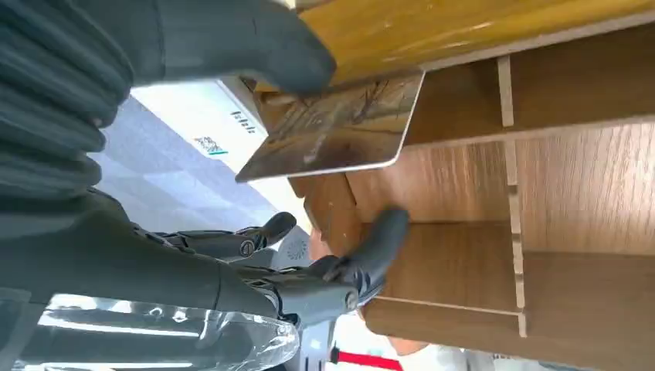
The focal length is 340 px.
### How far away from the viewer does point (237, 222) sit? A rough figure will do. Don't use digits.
two thousand seven hundred forty-four millimetres

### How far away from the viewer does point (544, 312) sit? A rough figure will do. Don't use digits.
one hundred eighty-six millimetres

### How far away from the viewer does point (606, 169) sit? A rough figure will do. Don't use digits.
one hundred fifty-nine millimetres

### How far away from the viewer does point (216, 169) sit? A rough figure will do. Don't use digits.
two thousand forty-three millimetres

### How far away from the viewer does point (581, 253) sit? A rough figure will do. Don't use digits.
one hundred ninety-five millimetres

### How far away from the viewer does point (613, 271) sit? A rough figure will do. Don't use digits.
one hundred eighty-three millimetres

